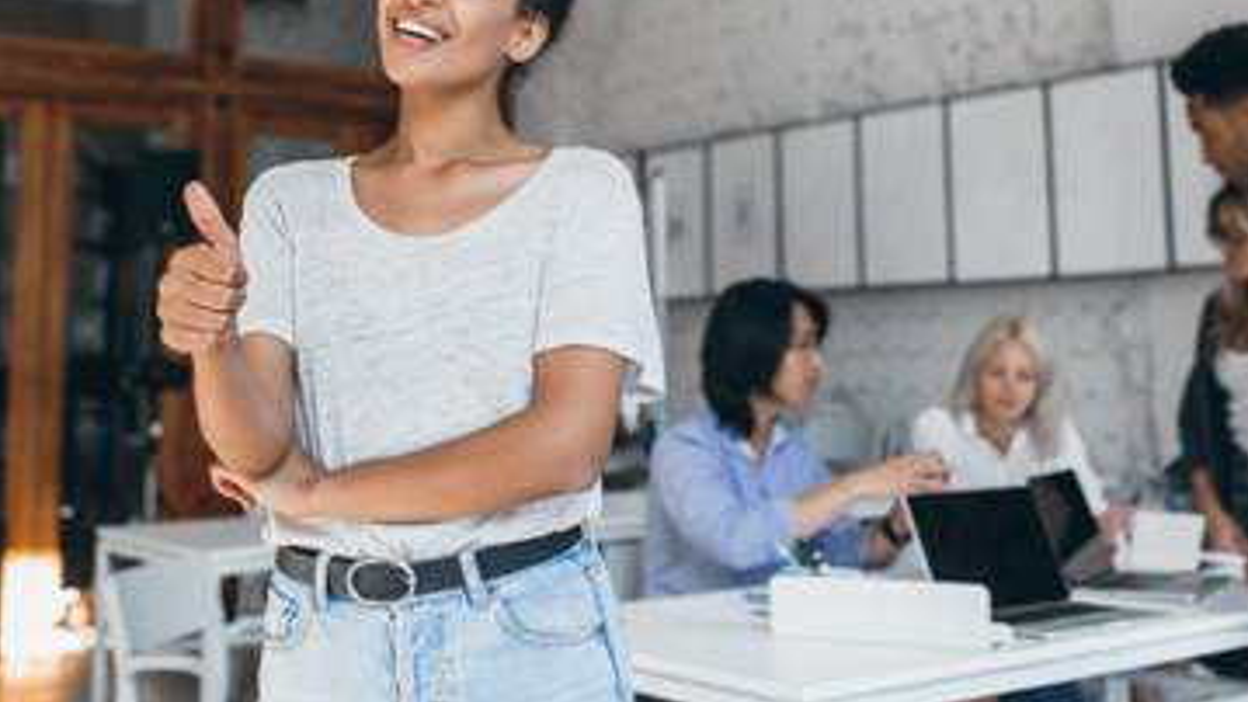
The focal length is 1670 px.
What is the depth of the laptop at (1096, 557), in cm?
310.2
